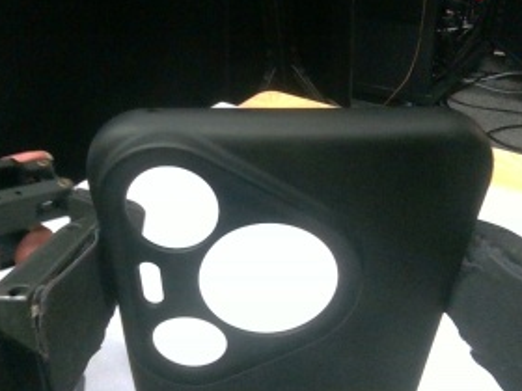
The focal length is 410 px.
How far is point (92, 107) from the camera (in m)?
1.088
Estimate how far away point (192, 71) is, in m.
1.337
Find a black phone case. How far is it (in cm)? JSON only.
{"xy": [370, 175], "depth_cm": 7.3}
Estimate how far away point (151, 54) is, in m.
1.187
